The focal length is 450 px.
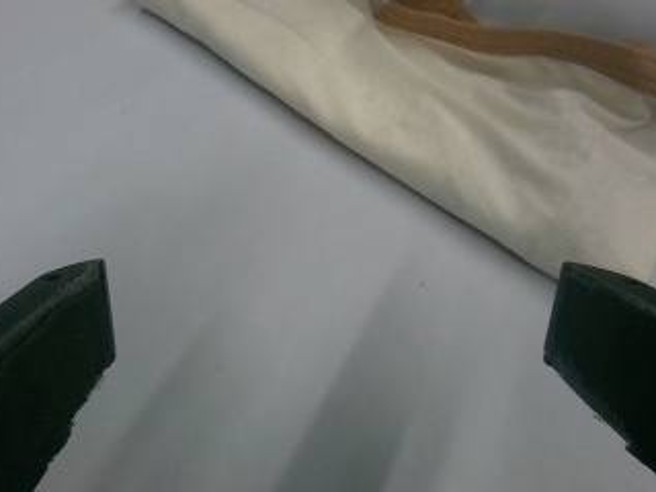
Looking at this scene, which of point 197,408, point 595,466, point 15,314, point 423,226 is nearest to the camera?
point 15,314

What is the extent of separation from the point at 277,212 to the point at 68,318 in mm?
95

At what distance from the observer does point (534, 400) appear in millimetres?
144

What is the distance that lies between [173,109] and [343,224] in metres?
0.08

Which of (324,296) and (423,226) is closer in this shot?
(324,296)

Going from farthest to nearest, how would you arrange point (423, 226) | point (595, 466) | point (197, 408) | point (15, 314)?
point (423, 226) → point (595, 466) → point (197, 408) → point (15, 314)

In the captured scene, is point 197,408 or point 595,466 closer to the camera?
point 197,408

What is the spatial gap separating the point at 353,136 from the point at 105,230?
0.313ft

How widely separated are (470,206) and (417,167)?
2.4 cm

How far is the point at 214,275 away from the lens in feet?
0.45

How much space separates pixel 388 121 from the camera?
0.18 metres

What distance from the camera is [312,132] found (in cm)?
18.1

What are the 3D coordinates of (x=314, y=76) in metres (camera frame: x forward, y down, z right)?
(0.178, -0.068, -0.006)

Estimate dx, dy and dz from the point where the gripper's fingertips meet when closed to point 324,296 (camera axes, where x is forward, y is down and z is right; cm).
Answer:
(3.0, 0.9, -0.1)

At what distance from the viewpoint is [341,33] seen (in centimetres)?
20.0

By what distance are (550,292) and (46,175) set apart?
0.18 m

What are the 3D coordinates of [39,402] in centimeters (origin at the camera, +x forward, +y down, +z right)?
(6.0, 2.3, -4.1)

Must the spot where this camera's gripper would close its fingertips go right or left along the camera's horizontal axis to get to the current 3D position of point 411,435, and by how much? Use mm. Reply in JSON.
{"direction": "right", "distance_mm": 24}

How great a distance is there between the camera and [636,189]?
16.9cm

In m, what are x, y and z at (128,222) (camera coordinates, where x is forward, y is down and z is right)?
(0.139, -0.008, -0.065)

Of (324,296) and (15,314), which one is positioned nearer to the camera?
(15,314)

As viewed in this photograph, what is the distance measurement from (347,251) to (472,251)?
0.159ft

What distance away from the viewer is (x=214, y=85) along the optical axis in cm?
18.1

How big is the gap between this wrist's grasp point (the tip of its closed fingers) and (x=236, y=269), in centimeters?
3.9

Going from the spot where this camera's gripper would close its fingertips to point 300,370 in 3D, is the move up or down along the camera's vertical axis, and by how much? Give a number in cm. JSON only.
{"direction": "down", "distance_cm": 2.9}

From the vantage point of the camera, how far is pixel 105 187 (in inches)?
5.65

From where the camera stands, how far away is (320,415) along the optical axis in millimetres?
124
